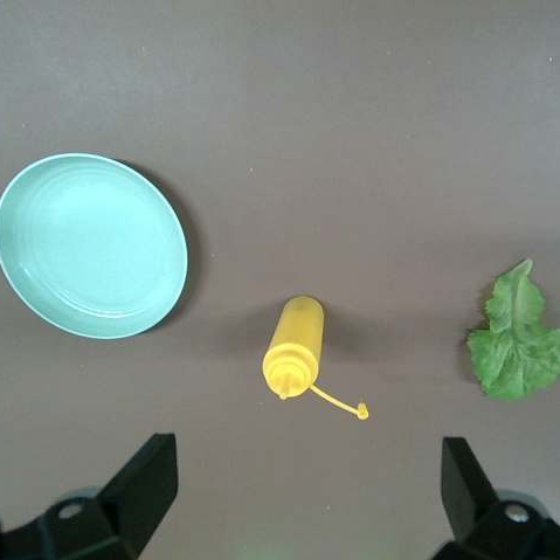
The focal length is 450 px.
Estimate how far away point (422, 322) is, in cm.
52.3
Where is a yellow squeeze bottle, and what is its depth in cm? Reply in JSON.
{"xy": [291, 359], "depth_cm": 37.3}
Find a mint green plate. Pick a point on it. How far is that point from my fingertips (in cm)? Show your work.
Where the fingertips would meet: at (313, 447), depth ≈ 16.4 cm
Mint green plate: at (91, 246), depth ≈ 48.7 cm
Forward = object depth - fingertip depth = 48.7 - 16.4 = 32.3 cm
Right of the fingertips ≈ -26.1 cm
Down from the fingertips ≈ -9.9 cm
Total distance = √(forward² + right² + down²) = √(32.3² + (-26.1)² + (-9.9)²) = 42.7 cm
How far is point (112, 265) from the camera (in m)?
0.494
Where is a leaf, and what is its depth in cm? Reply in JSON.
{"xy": [520, 355], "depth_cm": 52.5}
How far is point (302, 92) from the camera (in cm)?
44.8
